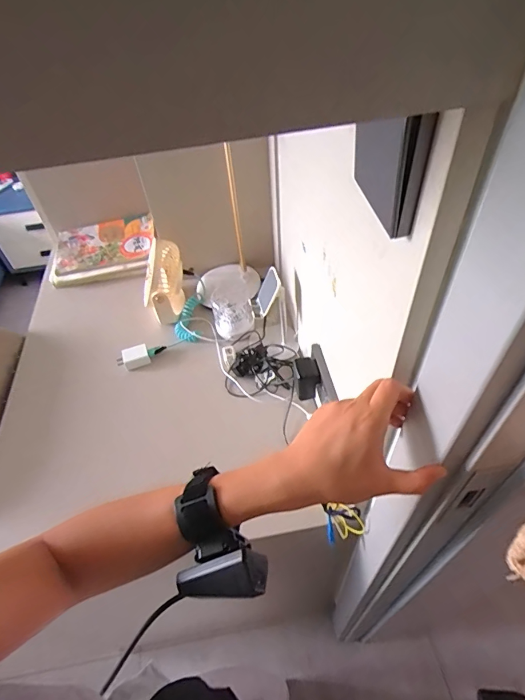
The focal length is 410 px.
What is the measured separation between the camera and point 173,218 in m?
0.866

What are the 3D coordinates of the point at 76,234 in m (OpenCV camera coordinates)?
(-0.522, -0.325, 1.158)

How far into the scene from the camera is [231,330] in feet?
2.892

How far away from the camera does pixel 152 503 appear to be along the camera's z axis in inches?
13.65

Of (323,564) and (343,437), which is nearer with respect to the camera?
(343,437)

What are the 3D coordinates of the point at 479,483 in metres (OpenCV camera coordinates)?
(0.176, 0.108, 0.335)

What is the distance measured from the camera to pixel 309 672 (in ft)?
3.691

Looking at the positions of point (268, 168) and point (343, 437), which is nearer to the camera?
point (343, 437)

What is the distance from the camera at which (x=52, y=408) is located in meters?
0.885

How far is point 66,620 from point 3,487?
32.4 cm

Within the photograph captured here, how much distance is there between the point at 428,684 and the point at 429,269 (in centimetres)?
128.0

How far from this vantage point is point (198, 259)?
1006 millimetres

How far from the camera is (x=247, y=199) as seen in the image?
2.795 ft

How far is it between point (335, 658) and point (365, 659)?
80 mm

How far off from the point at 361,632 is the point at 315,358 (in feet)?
3.089

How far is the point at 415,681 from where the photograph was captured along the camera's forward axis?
109.1cm

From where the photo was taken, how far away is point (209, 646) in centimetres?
114.6

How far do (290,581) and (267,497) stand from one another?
102.5 centimetres

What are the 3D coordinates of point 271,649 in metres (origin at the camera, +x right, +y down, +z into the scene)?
(0.026, 0.834, 1.150)

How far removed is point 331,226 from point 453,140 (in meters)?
0.601

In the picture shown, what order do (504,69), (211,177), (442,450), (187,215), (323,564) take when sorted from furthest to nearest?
(323,564)
(187,215)
(211,177)
(442,450)
(504,69)

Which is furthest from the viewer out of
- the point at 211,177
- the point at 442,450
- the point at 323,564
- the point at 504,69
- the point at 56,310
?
the point at 323,564

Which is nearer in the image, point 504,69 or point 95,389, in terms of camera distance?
point 504,69
